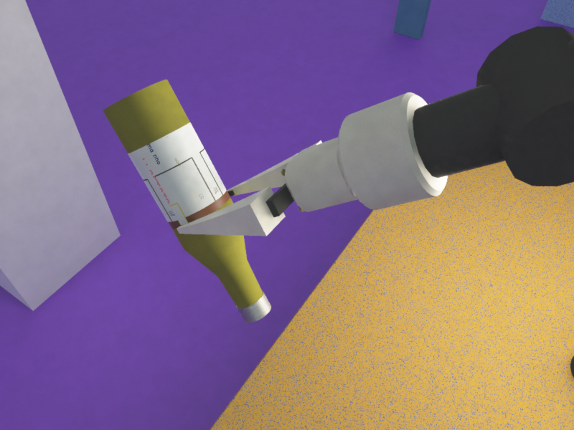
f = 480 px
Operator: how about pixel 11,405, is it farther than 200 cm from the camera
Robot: nope
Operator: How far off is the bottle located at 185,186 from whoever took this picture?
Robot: 40 cm
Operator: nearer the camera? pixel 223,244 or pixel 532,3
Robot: pixel 223,244
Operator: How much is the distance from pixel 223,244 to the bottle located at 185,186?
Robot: 6 cm
